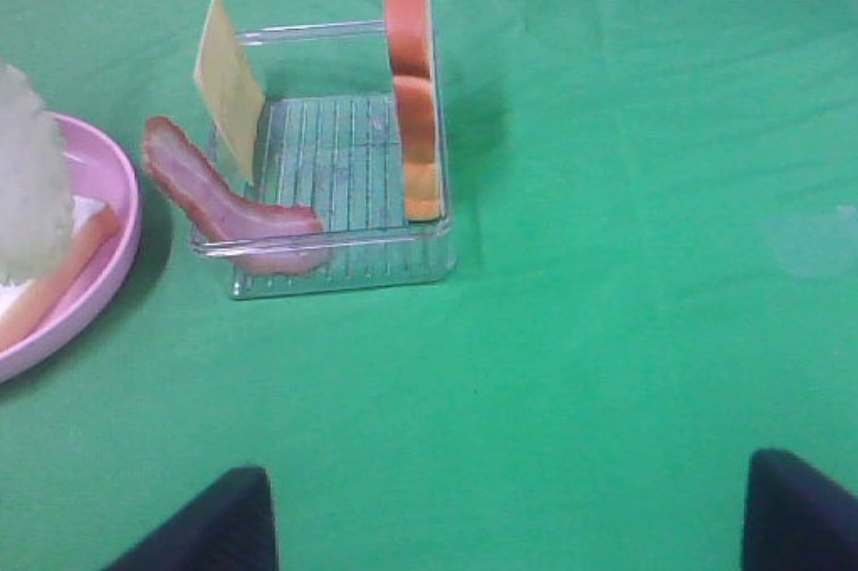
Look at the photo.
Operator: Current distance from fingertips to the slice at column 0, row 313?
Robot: 0.392m
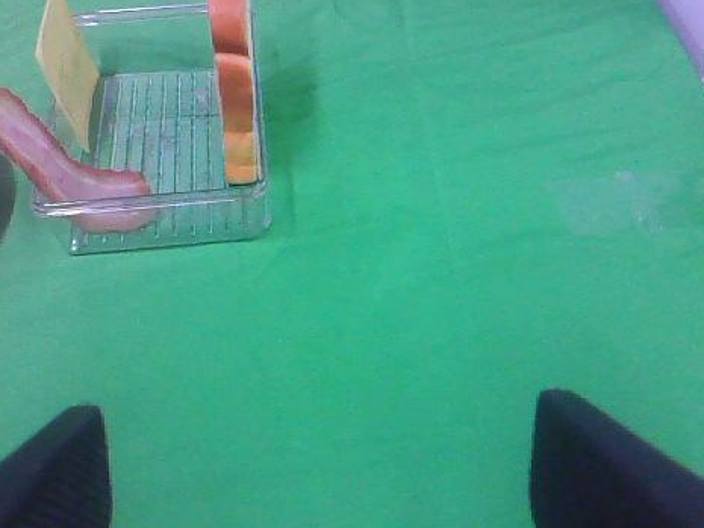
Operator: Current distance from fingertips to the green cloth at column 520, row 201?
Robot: 0.383m
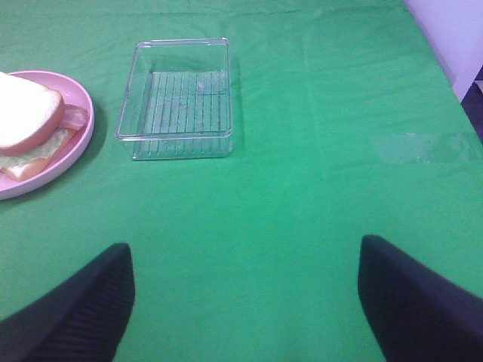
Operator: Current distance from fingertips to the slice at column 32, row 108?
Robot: 0.413m
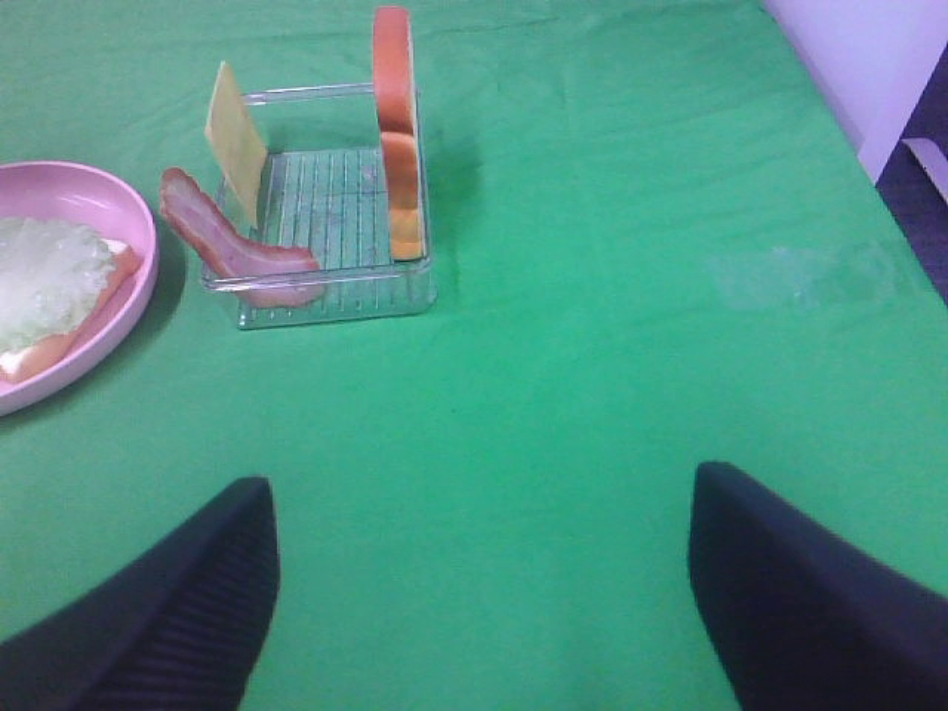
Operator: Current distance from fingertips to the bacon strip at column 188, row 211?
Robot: 0.350m
